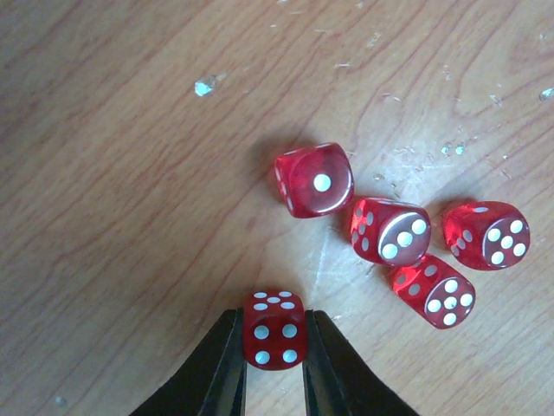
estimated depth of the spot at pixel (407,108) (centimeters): 9.6
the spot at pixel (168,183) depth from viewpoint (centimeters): 8.8
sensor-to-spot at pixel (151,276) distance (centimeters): 9.2
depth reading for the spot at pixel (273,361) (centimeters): 8.5
